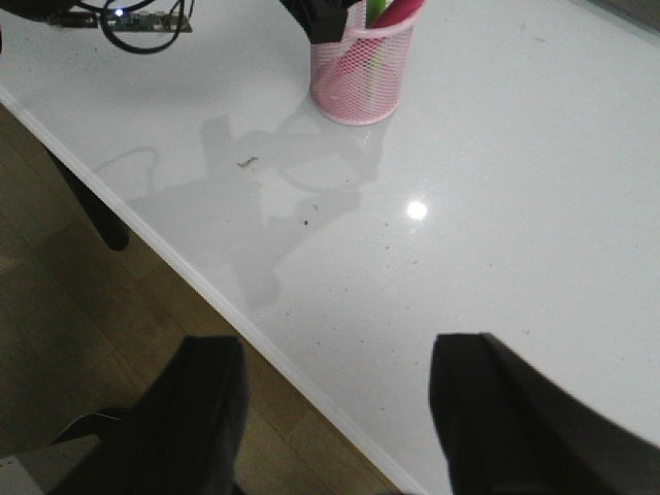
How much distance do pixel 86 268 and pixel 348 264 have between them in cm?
101.2

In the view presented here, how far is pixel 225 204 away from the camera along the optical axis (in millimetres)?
396

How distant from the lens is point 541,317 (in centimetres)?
35.7

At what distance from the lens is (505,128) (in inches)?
17.24

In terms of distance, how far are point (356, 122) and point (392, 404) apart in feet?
0.761

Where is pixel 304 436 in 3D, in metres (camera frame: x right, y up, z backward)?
(-0.043, -0.396, -1.005)

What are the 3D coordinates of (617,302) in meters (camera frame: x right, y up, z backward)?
(0.206, -0.047, -0.363)

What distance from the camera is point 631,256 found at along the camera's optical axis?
14.99 inches

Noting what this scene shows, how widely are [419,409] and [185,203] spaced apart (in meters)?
0.228

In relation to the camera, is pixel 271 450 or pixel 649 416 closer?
pixel 649 416

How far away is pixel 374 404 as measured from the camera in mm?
325

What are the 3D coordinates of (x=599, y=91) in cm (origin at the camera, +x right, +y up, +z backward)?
(24.5, 13.0, -46.0)

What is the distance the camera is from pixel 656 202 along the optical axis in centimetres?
40.4

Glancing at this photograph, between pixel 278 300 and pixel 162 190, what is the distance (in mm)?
133

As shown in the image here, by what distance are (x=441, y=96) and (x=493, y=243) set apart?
0.491 feet

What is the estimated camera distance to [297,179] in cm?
40.9

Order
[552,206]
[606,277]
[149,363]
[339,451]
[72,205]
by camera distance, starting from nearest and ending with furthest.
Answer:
[606,277], [552,206], [339,451], [149,363], [72,205]

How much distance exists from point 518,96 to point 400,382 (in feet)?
0.918

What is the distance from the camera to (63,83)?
45.3cm

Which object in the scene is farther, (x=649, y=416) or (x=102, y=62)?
(x=102, y=62)

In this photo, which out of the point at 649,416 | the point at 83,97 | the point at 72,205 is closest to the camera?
the point at 649,416

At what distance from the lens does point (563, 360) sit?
34.2cm

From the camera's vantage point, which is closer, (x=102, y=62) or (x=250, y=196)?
(x=250, y=196)
